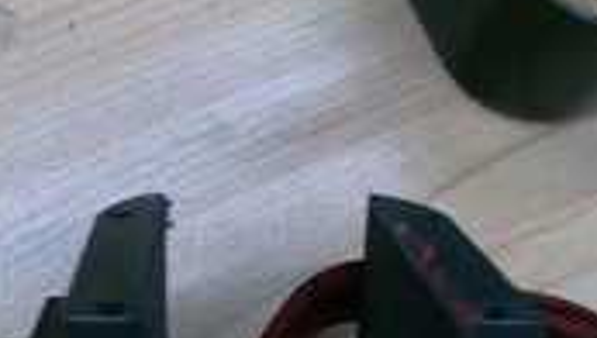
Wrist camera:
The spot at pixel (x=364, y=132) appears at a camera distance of 0.13 metres.
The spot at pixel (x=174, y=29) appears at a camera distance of 0.14 metres.
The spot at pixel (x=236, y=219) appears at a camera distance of 0.12 metres.
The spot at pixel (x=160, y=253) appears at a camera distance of 0.09 metres.
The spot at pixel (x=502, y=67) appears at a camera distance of 0.13 metres.
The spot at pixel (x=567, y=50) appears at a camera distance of 0.12 metres.
